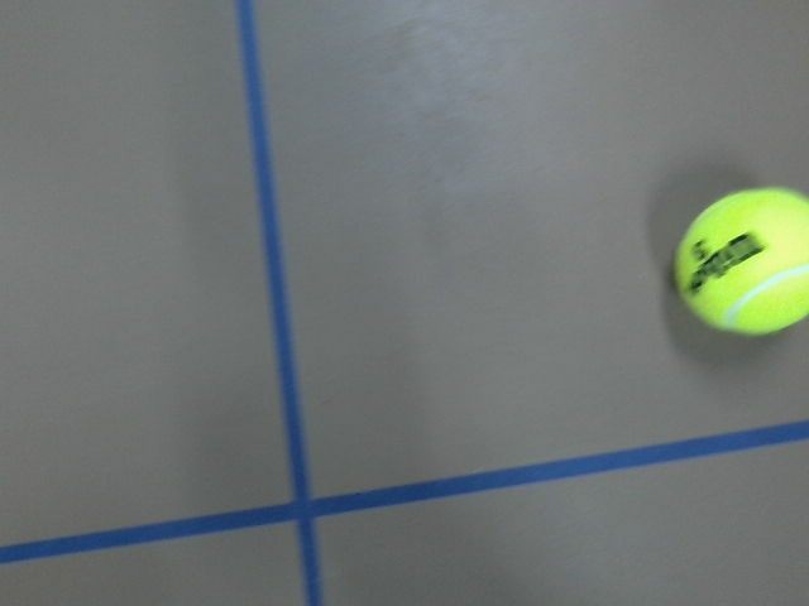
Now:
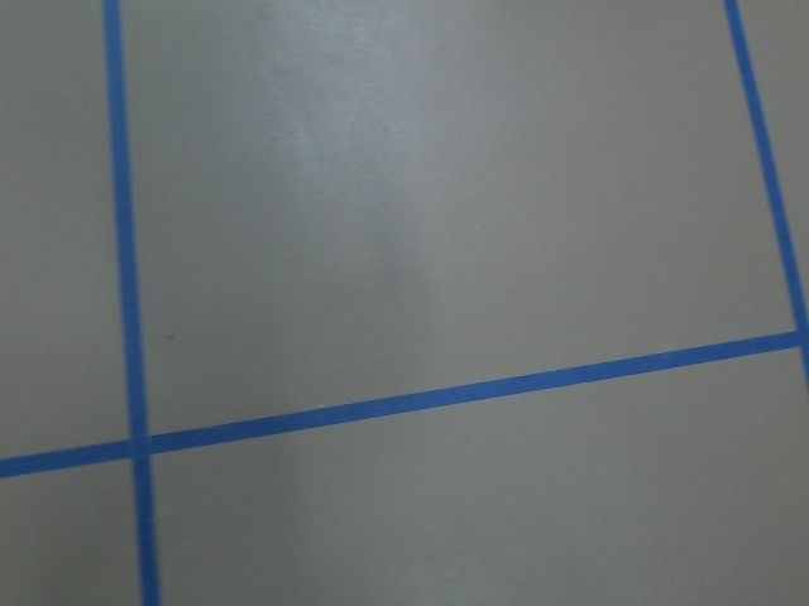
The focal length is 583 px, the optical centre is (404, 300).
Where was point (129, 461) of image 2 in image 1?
[294, 524]
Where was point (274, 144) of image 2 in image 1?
[420, 194]
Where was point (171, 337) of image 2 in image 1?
[327, 401]
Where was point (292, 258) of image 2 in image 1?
[444, 315]
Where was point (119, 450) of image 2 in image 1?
[284, 512]
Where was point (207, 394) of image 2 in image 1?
[365, 458]
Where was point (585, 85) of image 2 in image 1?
[772, 99]
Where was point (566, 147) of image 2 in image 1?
[749, 175]
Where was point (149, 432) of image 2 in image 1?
[311, 495]
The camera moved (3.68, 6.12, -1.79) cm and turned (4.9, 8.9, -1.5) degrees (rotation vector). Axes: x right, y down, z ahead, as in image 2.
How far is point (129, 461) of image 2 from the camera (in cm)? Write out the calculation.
Same point in image 1: (294, 524)
Lens distortion: small
Corrected for the turn = (294, 524) rotated by (-4.9, -8.9, 1.5) degrees = (183, 591)
Disparity in y = 591 - 461 = 130 px
Pixels from centre = 591 - 300 = 291 px
Depth = (focal length · move down - pixels from centre · move ahead) / disparity = (583 · 6.12 - 291 · (-1.79)) / 130 = (3567.96 - (-520.89)) / 130 = 4088.85 / 130 = 31.5 cm
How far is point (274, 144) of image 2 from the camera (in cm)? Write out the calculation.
Same point in image 1: (420, 194)
Lens distortion: small
Corrected for the turn = (420, 194) rotated by (-4.9, -8.9, 1.5) degrees = (331, 244)
Disparity in y = 244 - 144 = 100 px
Pixels from centre = 244 - 300 = -56 px
Depth = (focal length · move down - pixels from centre · move ahead) / disparity = (583 · 6.12 - (-56) · (-1.79)) / 100 = (3567.96 - 100.24) / 100 = 3467.72 / 100 = 34.7 cm
